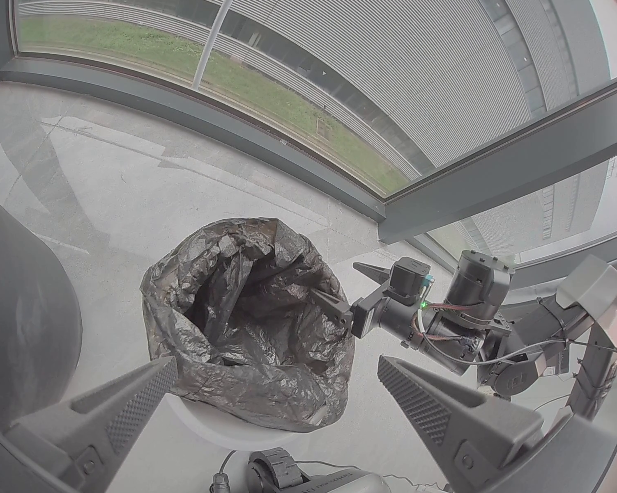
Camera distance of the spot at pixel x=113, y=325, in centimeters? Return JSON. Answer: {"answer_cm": 25.7}
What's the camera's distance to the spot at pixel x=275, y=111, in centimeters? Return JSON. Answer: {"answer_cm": 51.8}
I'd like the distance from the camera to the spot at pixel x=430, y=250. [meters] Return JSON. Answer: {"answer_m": 1.079}
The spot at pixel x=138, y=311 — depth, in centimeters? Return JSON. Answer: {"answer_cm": 29.4}
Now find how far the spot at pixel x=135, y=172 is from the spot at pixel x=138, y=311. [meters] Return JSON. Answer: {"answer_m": 0.293}
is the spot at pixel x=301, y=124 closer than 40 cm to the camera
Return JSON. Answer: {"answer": false}
